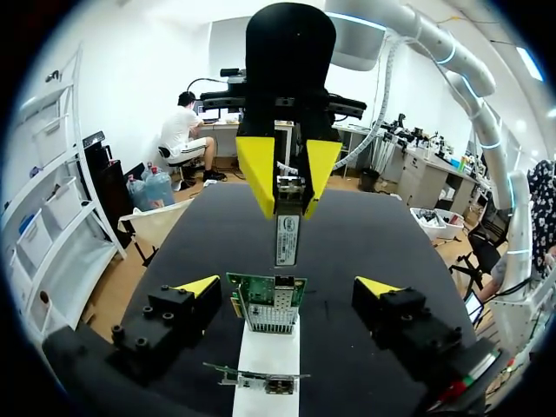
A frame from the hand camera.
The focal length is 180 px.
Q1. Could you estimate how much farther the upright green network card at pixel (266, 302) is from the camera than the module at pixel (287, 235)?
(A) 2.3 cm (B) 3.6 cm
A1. (B) 3.6 cm

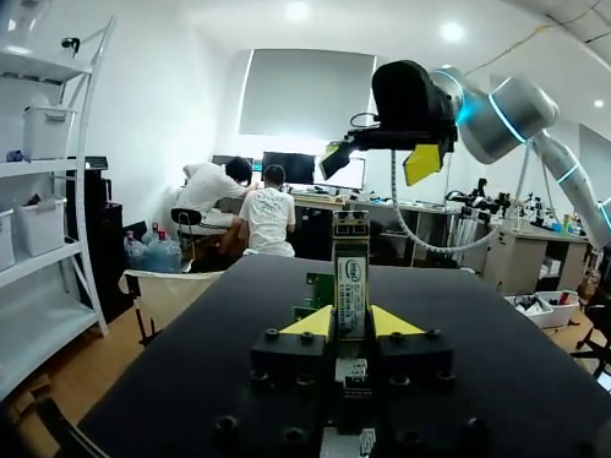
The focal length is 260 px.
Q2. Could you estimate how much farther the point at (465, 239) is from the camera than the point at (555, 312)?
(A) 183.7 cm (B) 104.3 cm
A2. (B) 104.3 cm

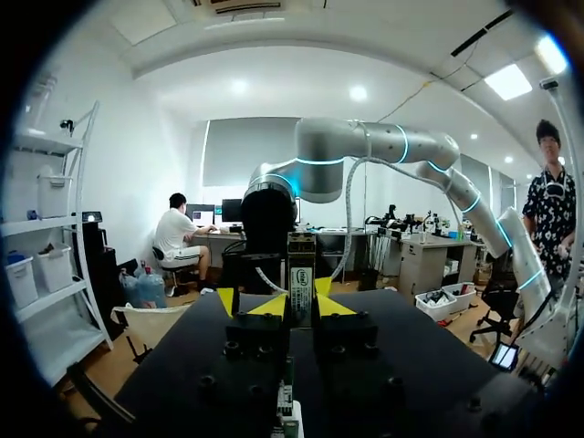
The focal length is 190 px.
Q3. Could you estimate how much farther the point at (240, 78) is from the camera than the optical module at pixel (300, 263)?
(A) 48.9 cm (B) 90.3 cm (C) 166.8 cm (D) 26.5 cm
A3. (C) 166.8 cm

